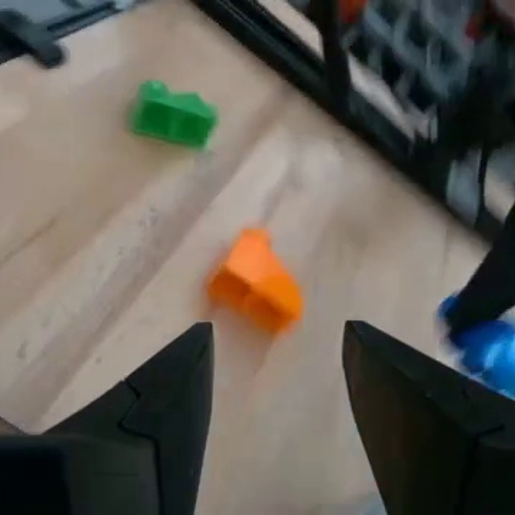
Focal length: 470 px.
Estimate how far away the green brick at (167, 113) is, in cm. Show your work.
Physical size ≈ 6.6 cm
Edges: (134, 103), (213, 127)
Size in the image = sqrt((213 - 134)^2 + (127 - 103)^2) = 83 px
Distance = focal length * physical size / size in the image = 470 * 6.6 / 83 = 37.4 cm
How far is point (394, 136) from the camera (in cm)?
56.1
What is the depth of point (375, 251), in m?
0.45
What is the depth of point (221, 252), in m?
0.35
